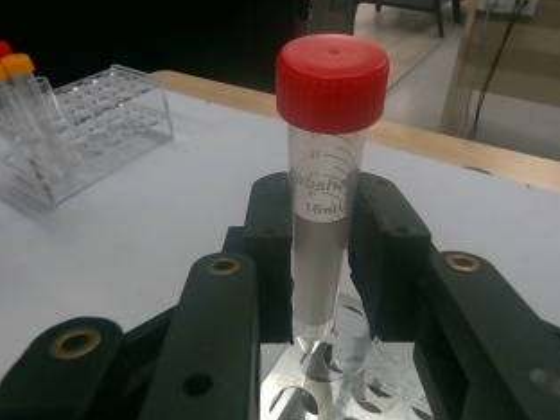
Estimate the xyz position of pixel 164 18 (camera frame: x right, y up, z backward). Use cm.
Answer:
(-41.2, 68.3, -140.2)

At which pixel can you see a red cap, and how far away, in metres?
[332, 88], 0.057 metres

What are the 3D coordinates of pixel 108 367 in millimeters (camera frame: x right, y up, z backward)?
(-22, -21, -52)

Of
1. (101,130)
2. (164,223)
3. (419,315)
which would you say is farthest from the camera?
(101,130)

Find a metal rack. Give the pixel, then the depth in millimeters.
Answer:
(343,390), 153 millimeters

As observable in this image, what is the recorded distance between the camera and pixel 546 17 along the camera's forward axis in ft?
3.841

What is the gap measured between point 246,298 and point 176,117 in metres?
0.477

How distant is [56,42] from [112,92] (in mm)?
889

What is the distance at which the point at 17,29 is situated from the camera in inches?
38.77

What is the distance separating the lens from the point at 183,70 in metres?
1.580

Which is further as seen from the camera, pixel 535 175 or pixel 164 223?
pixel 535 175

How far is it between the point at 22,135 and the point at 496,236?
40.4 cm

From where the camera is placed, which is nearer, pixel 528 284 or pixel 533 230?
pixel 528 284

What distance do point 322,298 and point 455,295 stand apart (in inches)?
1.84

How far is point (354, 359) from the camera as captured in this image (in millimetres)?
162

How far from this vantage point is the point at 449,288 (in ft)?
0.210

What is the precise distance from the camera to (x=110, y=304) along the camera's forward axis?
27.9cm

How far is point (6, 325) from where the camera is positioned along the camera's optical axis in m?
0.268

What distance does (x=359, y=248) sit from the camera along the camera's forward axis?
0.088 m
